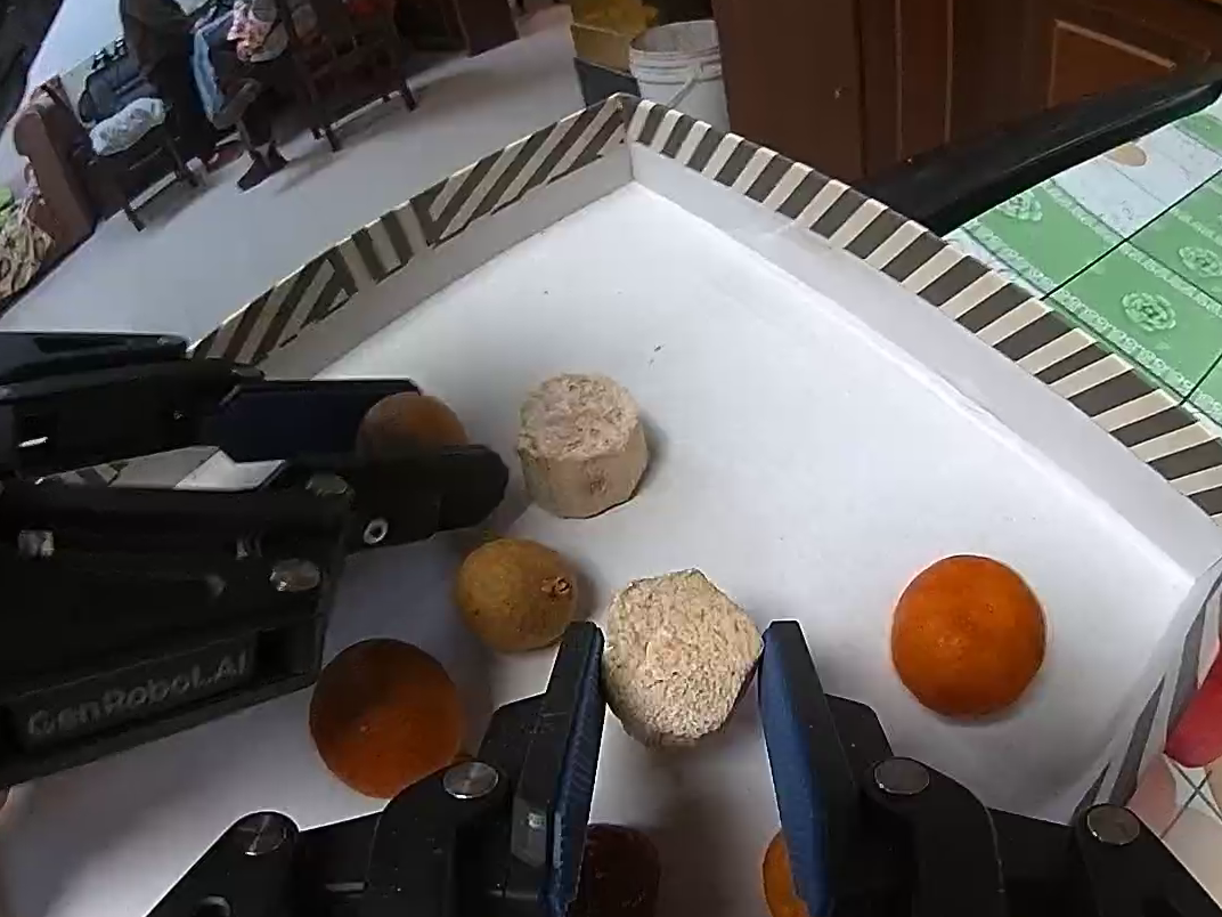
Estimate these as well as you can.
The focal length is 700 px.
**Suppose a pointer is wrongly resting on the dark red fruit at x=613, y=906 instead of the mandarin at x=967, y=633. To fix it, should it slide left or right in the picture?
a. right
b. left**
a.

**If the small tan fruit at x=511, y=594 were nudged slightly leftward in the image, would it get farther sideways from the mandarin at x=967, y=633?
a. yes
b. no**
a.

**If this photo were mirrored left-to-right, would the round pale chunk at x=584, y=444 then appear to the right of the brownish orange fruit at x=387, y=716?
a. no
b. yes**
a.

**A guess about which side of the brownish orange fruit at x=387, y=716 the dark red fruit at x=613, y=906 is on turned out correct. Which side was guessed, left or right?
a. right
b. left**
a.

